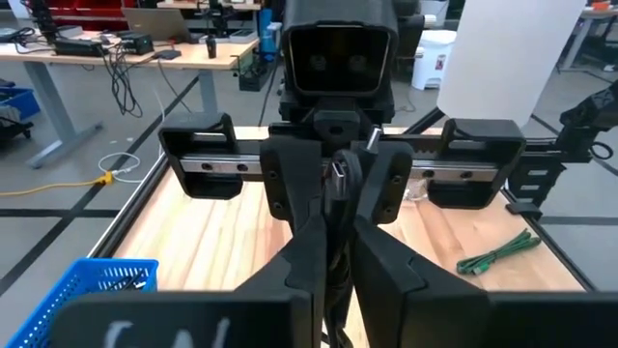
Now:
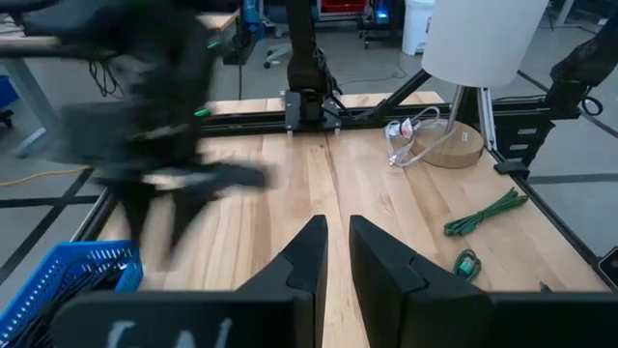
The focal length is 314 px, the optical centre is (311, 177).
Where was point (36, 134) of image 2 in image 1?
[52, 147]
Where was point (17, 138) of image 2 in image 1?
[34, 149]
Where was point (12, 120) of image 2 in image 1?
[31, 131]
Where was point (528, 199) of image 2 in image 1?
[541, 241]
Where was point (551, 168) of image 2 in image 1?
[560, 209]
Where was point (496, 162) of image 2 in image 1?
[508, 202]
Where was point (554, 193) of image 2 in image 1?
[567, 236]
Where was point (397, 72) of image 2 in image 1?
[406, 105]
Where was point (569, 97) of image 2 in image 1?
[580, 141]
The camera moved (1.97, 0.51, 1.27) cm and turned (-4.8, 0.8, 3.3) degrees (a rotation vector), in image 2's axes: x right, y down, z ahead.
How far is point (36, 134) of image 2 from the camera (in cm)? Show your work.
Same point in image 1: (52, 147)
Lens distortion: small
Without the rotation = (52, 147) rotated by (4.8, -0.8, -3.3) degrees = (40, 135)
Disparity in x = 40 - 36 = 4 px, too small to triangulate
Depth by eye ~ 231.3 cm
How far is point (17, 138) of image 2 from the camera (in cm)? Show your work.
Same point in image 1: (34, 149)
Lens distortion: small
Without the rotation = (34, 149) rotated by (4.8, -0.8, -3.3) degrees = (22, 138)
Disparity in x = 22 - 17 = 5 px, too small to triangulate
Depth by eye ~ 234.1 cm
